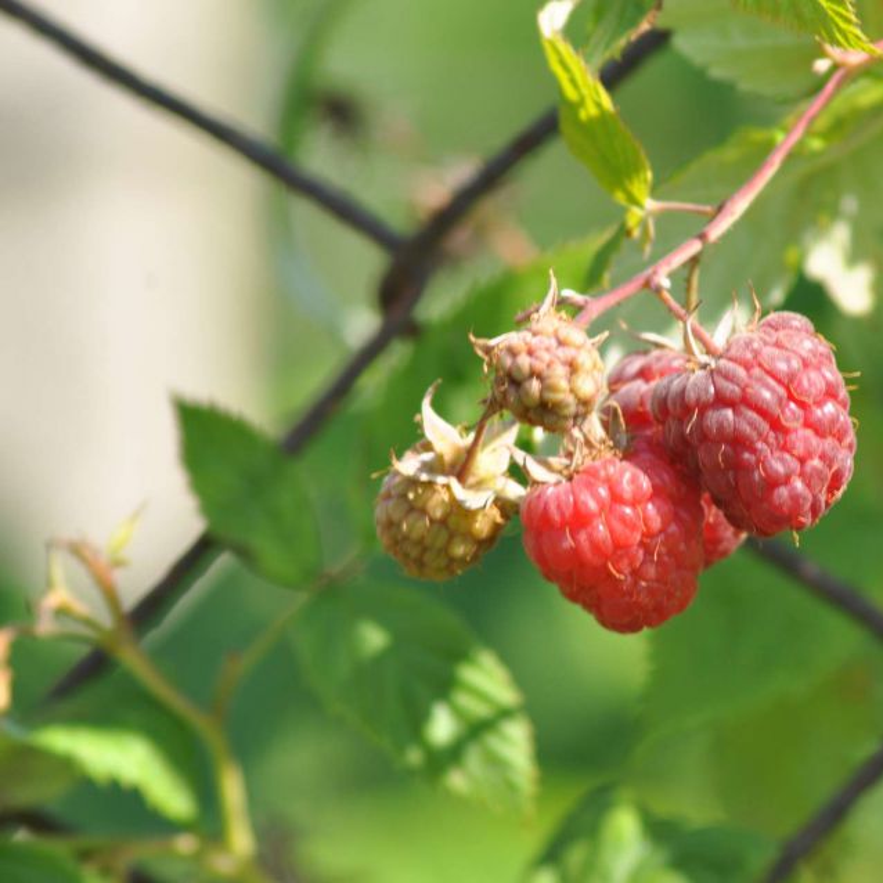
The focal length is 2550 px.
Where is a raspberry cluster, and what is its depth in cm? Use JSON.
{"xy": [633, 478], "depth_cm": 23.6}
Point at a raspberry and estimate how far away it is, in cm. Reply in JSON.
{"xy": [764, 426], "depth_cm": 23.1}
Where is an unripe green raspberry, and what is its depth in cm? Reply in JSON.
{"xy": [444, 501], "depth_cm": 23.1}
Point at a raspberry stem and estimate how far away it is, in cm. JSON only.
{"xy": [772, 166], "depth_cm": 24.4}
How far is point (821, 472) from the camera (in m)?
0.235
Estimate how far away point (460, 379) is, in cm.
28.5
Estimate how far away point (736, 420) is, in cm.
23.2
